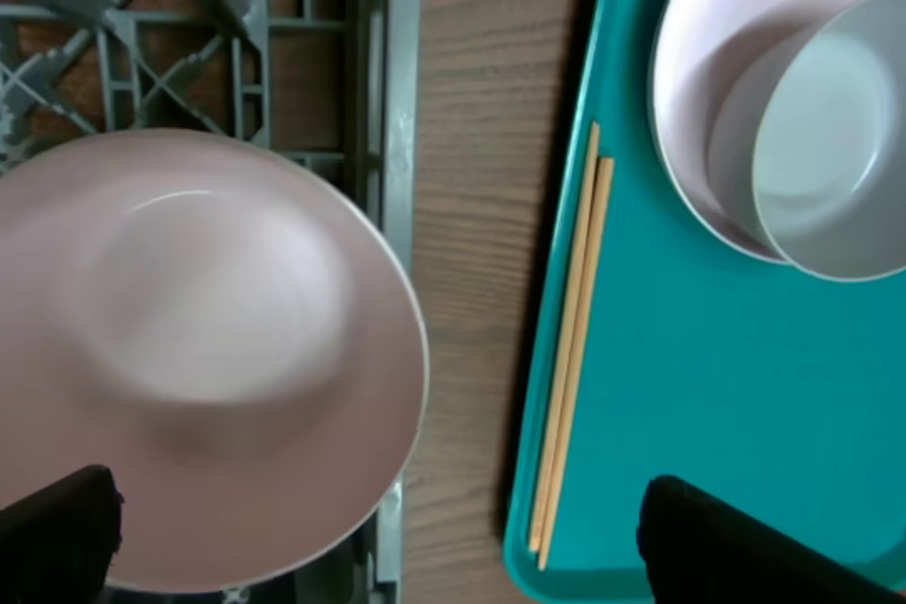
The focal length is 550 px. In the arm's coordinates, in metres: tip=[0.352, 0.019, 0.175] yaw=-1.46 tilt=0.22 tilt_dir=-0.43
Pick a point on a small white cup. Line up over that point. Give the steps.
Small white cup: pixel (814, 135)
Going straight down, the gripper lands at: (338, 276)
Gap right in the image ≈ 0.235 m
Gap up in the image ≈ 0.070 m
Image right, in the arm's axes = (cos(yaw), sin(yaw)) = (cos(-1.46), sin(-1.46)) = (0.111, -0.994)
Image up, in the arm's axes = (-sin(yaw), cos(yaw)) = (0.994, 0.111)
Move = gap right × image right + gap up × image up = 0.235 × (0.111, -0.994) + 0.070 × (0.994, 0.111) = (0.096, -0.226) m
Goal = tip + move = (0.352, 0.019) + (0.096, -0.226) = (0.448, -0.207) m
Distance to move = √(0.096² + (-0.226)²) = 0.246 m
Lined up already (within 0.02 m)? 0.246 ≥ 0.02, so no
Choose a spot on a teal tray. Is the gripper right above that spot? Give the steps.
Teal tray: pixel (747, 393)
Going straight down, the gripper lands at: (338, 276)
Gap right in the image ≈ 0.236 m
Gap up in the image ≈ -0.073 m
Image right, in the arm's axes = (cos(yaw), sin(yaw)) = (cos(-1.46), sin(-1.46)) = (0.111, -0.994)
Image up, in the arm's axes = (-sin(yaw), cos(yaw)) = (0.994, 0.111)
Move = gap right × image right + gap up × image up = 0.236 × (0.111, -0.994) + (-0.073) × (0.994, 0.111) = (-0.046, -0.243) m
Goal = tip + move = (0.352, 0.019) + (-0.046, -0.243) = (0.306, -0.224) m
Distance to move = √((-0.046)² + (-0.243)²) = 0.247 m
Lined up (within 0.02 m)? 0.247 ≥ 0.02, so no
